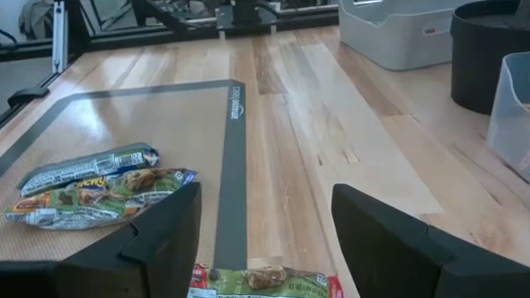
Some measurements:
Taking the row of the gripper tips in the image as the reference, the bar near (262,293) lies below it.
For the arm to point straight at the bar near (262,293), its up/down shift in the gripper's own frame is 104 mm down.
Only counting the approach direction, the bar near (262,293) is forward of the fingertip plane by 58 mm.
